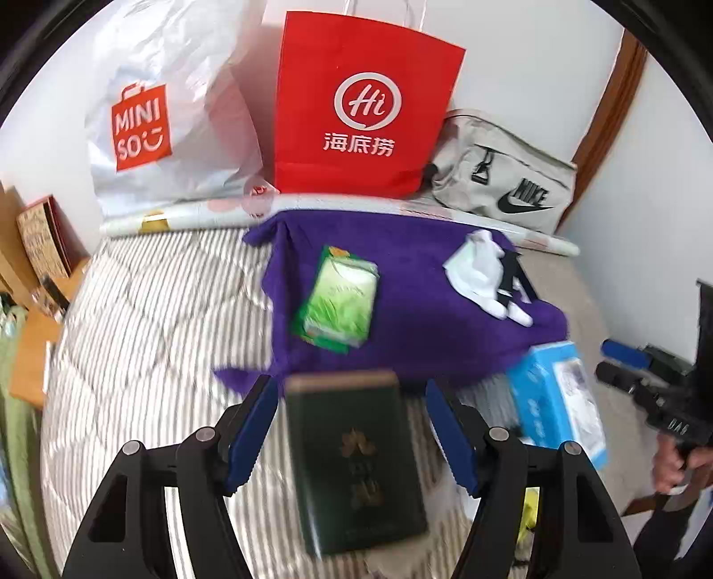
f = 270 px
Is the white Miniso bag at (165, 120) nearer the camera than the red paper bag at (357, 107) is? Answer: Yes.
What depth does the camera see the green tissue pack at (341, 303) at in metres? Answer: 0.237
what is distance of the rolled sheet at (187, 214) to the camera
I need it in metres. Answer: 0.278
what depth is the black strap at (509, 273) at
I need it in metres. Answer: 0.315
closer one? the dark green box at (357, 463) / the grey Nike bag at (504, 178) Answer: dark green box
